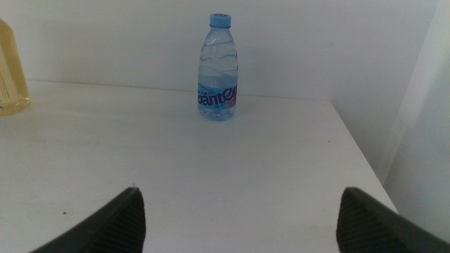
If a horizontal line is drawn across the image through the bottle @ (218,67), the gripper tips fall below it.
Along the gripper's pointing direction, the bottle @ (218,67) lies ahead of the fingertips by 396 millimeters.
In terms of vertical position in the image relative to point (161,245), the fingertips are further up.
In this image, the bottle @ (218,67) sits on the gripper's left.
